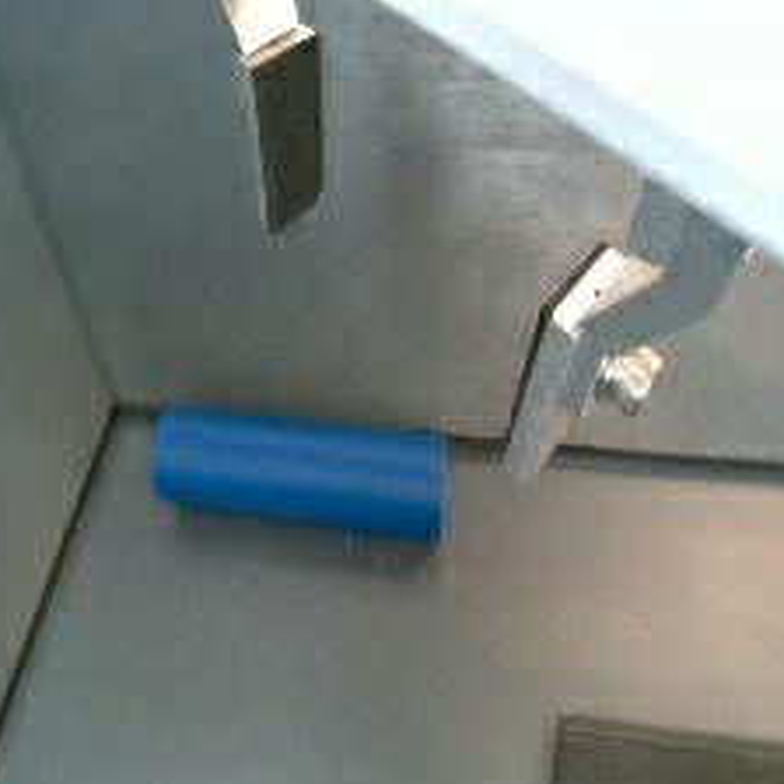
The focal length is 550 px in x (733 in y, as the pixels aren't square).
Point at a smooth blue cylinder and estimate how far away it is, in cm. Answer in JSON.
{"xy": [274, 467], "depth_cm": 27.2}
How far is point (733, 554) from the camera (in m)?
0.278
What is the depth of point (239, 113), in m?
0.306
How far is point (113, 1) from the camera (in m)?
0.310
